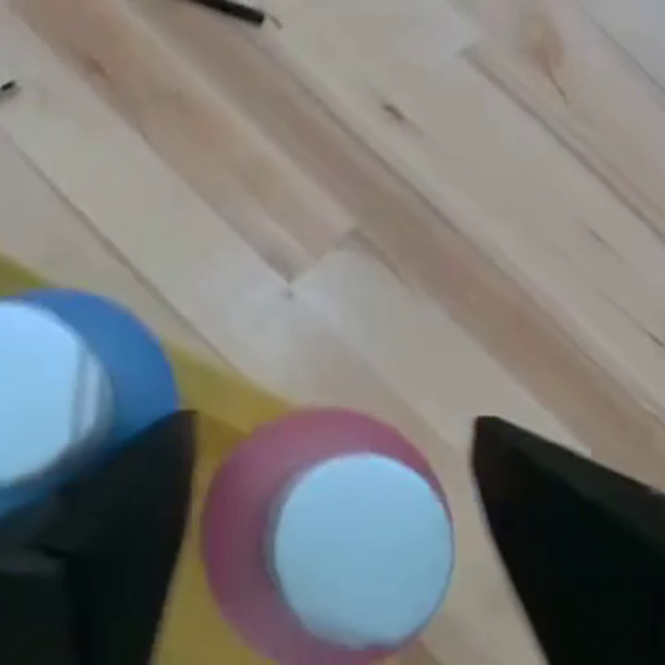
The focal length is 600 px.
In standard image coordinates, where y grows downward, which of the blue bottle seen at [32, 407] or the pink bottle seen at [335, 536] has the smaller y value?
=> The blue bottle
The blue bottle seen at [32, 407] would fall on which page of a book spread, left or right, if the image is printed mirrored?
=> Right
